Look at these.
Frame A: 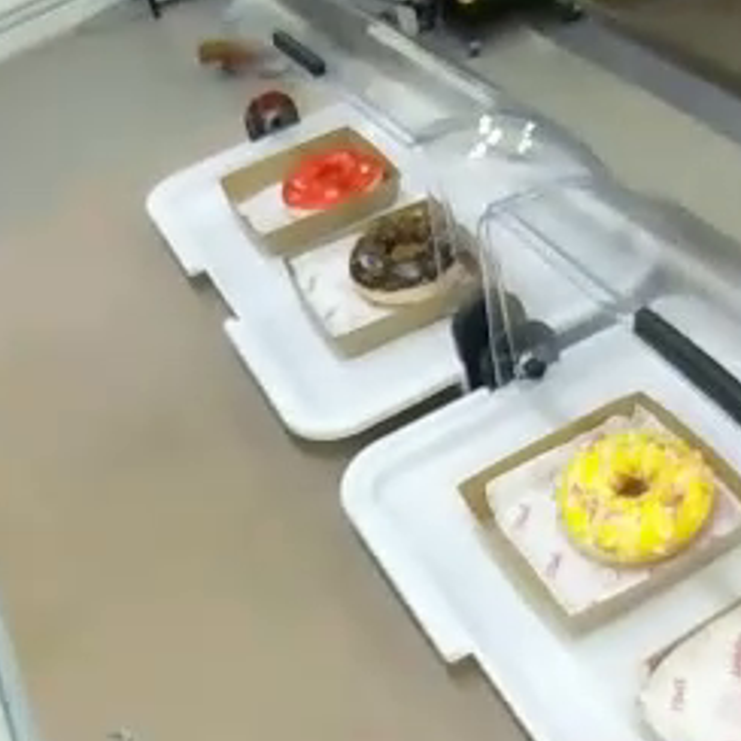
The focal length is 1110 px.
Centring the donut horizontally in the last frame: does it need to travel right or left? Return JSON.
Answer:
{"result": "left"}
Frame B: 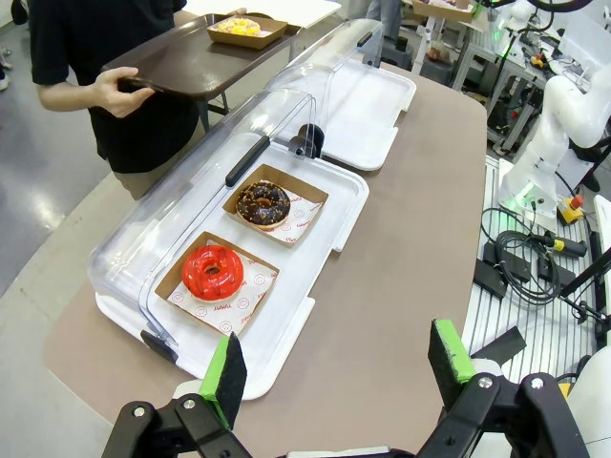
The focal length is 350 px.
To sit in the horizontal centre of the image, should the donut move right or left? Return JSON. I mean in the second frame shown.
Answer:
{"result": "right"}
